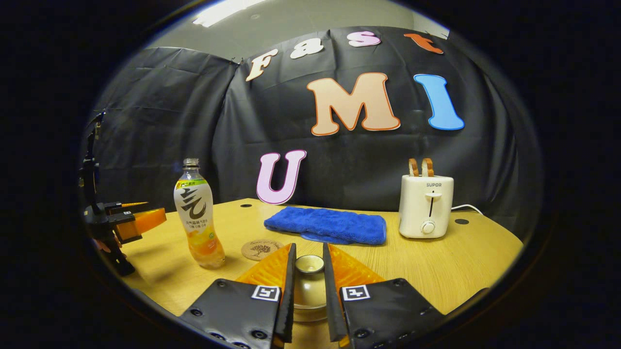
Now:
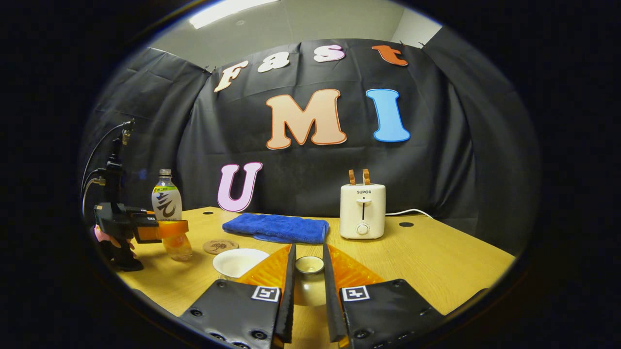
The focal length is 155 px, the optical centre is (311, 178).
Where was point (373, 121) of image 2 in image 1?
[426, 107]
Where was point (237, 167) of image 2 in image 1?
[278, 156]
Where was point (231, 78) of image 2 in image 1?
[262, 67]
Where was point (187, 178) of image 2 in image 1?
[223, 169]
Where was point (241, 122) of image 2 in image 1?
[281, 109]
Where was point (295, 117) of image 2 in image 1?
[342, 100]
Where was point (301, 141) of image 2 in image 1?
[350, 127]
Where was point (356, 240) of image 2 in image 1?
[417, 240]
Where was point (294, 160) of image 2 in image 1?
[342, 147]
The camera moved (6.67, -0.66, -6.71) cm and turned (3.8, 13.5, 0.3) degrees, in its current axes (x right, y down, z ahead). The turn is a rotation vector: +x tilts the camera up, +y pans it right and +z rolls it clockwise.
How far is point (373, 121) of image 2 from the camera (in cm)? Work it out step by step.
In image 1: (426, 107)
Lens distortion: too large to triangulate
Depth ≈ 64.8 cm
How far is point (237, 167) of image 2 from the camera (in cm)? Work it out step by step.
In image 1: (278, 156)
Lens distortion: too large to triangulate
Depth ≈ 86.6 cm
